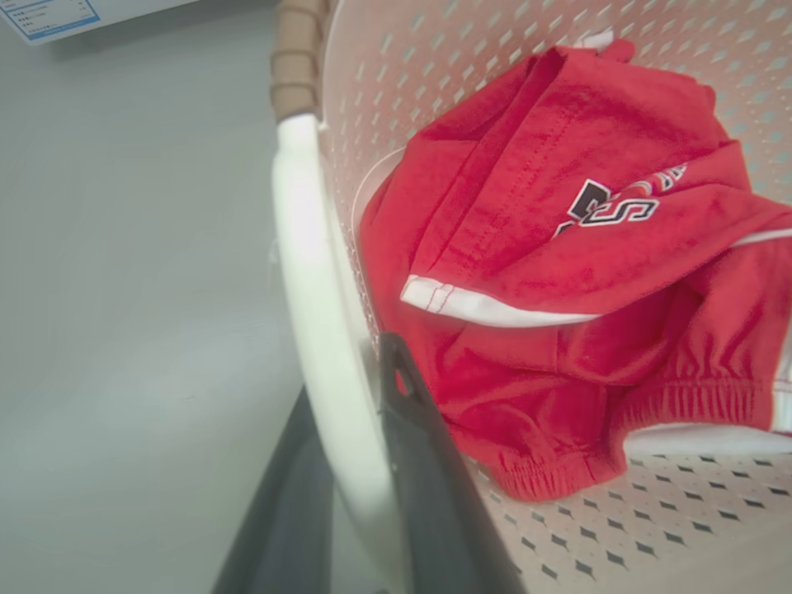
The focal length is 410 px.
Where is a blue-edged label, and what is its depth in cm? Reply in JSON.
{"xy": [35, 23], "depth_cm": 35.8}
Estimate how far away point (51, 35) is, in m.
0.374
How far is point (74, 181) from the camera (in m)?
0.384
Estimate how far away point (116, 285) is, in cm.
38.5
